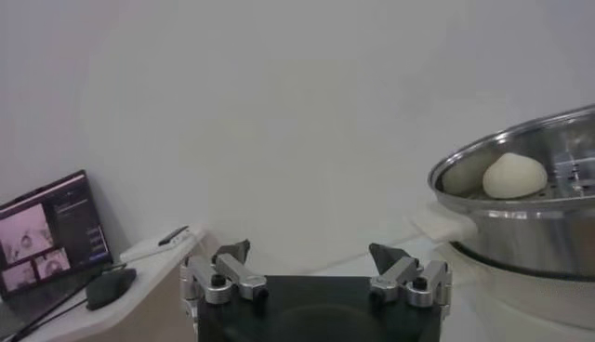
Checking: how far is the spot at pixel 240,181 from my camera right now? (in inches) Roughly 29.5 inches from the viewpoint.
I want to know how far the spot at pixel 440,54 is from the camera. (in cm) Close to 64.9 centimeters.
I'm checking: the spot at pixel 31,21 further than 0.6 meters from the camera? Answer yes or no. yes
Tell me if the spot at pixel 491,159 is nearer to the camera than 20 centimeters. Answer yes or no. no
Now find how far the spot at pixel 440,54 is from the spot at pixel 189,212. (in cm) Looks like 69.0 centimeters.
